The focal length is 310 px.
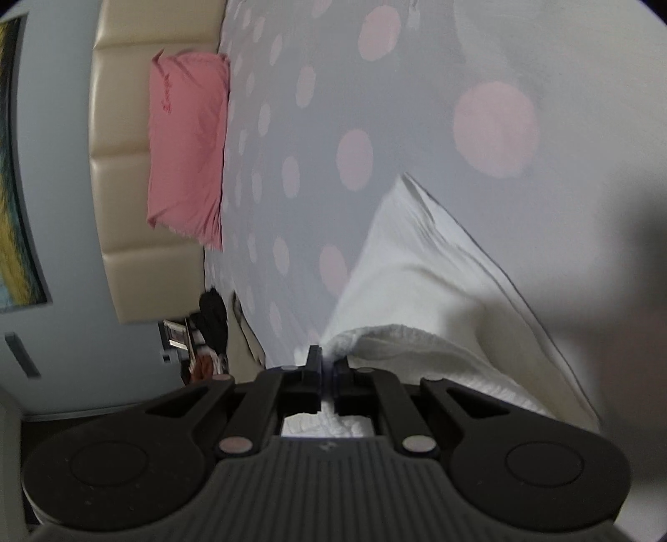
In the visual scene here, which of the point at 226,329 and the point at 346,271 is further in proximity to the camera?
the point at 226,329

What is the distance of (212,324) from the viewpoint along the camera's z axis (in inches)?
44.87

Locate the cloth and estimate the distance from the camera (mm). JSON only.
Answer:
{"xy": [417, 267], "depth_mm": 238}

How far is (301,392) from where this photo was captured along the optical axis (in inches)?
3.52

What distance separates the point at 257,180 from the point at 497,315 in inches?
22.25

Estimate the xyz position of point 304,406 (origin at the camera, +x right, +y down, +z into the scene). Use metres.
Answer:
(-0.008, 0.039, 0.090)

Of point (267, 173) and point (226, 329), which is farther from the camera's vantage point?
point (226, 329)

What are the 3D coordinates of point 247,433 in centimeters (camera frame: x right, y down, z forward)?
(-1.8, 3.4, 6.1)

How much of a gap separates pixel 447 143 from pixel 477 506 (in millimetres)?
237

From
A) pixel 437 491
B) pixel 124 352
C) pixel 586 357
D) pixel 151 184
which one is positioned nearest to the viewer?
pixel 437 491

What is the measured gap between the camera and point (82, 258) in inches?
46.01

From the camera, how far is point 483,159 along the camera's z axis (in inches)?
7.44

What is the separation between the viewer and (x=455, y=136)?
20.6cm

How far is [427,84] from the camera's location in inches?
8.46

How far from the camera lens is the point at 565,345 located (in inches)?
6.03

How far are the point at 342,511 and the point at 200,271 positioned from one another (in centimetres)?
159.9

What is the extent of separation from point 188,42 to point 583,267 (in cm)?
132.7

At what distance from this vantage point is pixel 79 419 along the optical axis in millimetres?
1532
